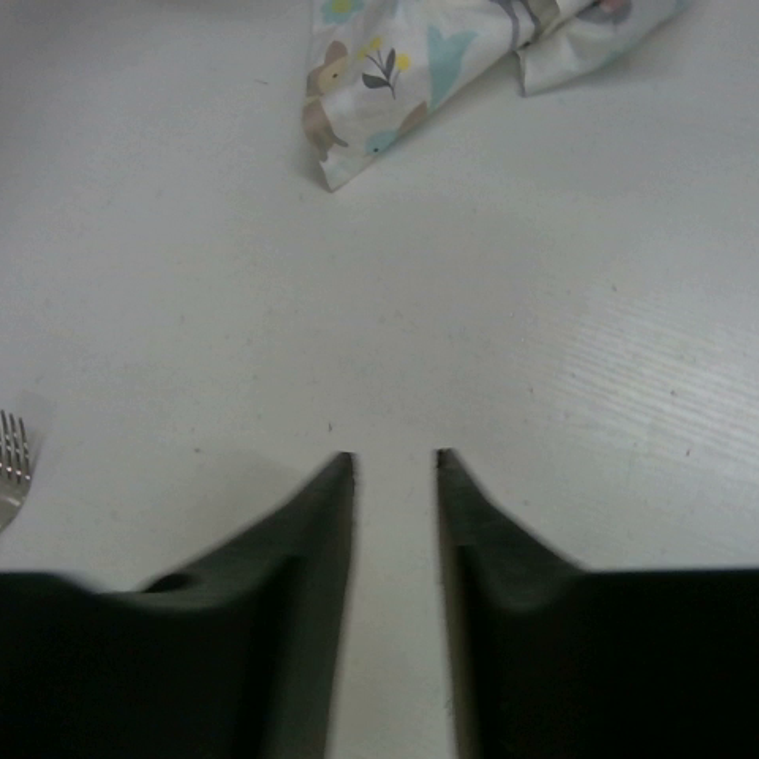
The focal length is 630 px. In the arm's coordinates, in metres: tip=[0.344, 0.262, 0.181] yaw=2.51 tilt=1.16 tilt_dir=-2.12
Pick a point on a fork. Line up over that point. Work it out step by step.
Fork: at (11, 475)
Going straight down, the gripper lands at: (466, 511)
Gap right in the image ≈ -0.248 m
Gap up in the image ≈ 0.023 m
Image right, in the arm's axes = (cos(yaw), sin(yaw)) = (cos(2.51), sin(2.51)) = (-0.807, 0.590)
Image up, in the arm's axes = (-sin(yaw), cos(yaw)) = (-0.590, -0.807)
Move = gap right × image right + gap up × image up = -0.248 × (-0.807, 0.590) + 0.023 × (-0.590, -0.807) = (0.187, -0.165) m
New position = tip + move = (0.344, 0.262) + (0.187, -0.165) = (0.531, 0.097) m
Length of the move = √(0.187² + (-0.165)²) = 0.249 m
Lined up before the move (within 0.02 m)? 0.249 ≥ 0.02, so no
